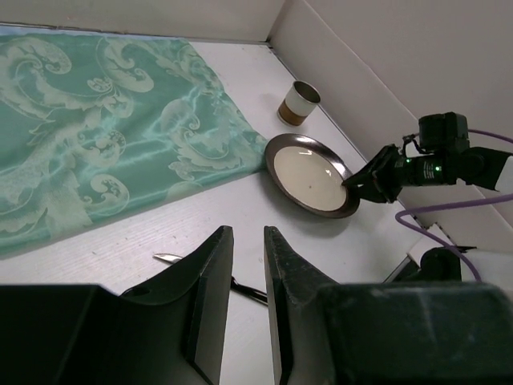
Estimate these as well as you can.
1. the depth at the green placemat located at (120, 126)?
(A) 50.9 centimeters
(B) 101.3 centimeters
A
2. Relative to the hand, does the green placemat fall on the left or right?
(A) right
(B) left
B
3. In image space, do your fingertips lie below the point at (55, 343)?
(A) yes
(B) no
B
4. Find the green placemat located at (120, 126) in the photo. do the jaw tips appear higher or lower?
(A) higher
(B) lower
B
